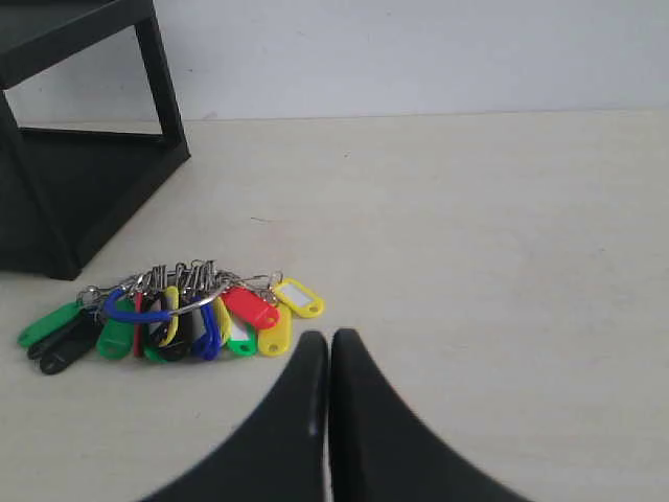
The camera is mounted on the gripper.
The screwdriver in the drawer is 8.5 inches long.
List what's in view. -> A pile of colourful key tags with metal rings and clips, a black rack, a light tabletop, a pale wall and the dark gripper tip.
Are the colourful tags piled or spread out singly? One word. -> Piled
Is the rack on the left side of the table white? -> No, the rack on the left is black.
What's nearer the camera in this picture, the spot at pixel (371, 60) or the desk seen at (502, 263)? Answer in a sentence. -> It looks like the desk seen at (502, 263) is nearer.
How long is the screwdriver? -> The screwdriver is 8.5 inches long.
